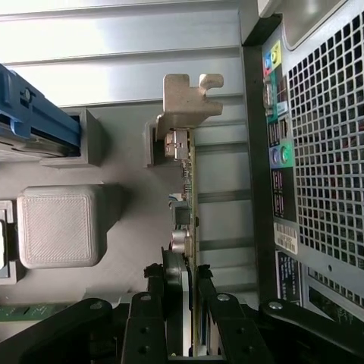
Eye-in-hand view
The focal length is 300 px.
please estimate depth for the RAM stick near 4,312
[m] about 0.217 m
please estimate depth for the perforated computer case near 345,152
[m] about 0.148 m
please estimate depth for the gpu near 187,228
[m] about 0.155 m
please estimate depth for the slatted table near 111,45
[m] about 0.244 m
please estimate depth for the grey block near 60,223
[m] about 0.099 m
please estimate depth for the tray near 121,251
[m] about 0.241 m
